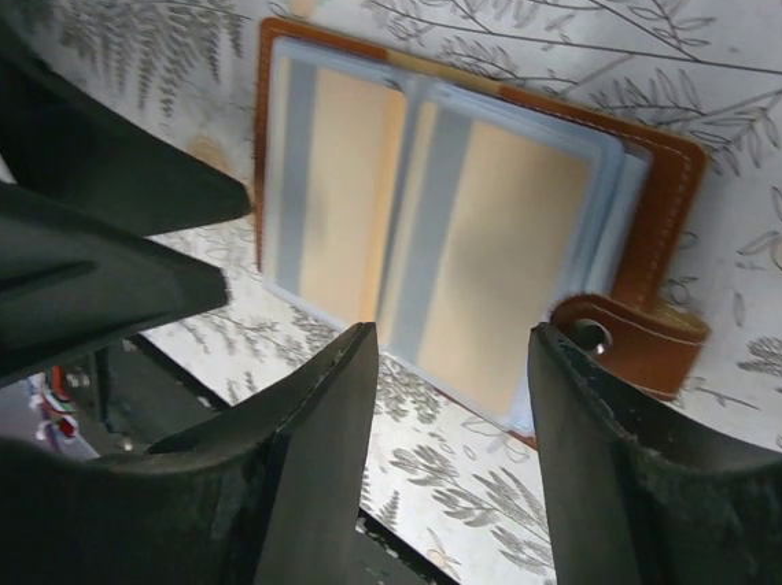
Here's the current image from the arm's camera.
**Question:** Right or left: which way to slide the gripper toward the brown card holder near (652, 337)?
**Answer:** right

